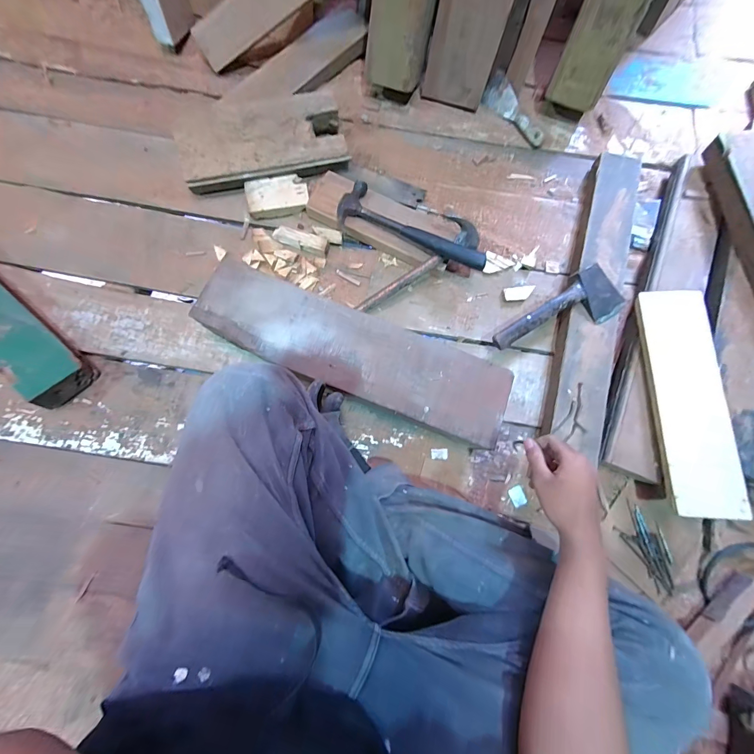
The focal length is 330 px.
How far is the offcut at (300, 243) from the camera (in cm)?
69.8
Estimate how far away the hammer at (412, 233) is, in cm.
66.3
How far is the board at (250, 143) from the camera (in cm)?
70.1
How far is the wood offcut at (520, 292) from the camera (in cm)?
69.6
